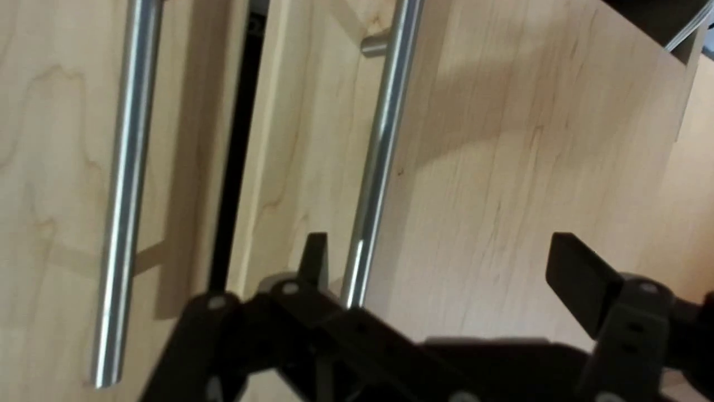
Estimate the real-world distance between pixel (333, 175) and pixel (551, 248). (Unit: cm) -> 9.9
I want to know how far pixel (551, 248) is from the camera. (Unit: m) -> 0.158
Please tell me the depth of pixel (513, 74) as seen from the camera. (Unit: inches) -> 10.0
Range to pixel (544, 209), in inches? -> 11.9
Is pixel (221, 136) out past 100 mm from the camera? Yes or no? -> Yes
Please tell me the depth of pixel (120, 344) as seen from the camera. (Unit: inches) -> 6.5
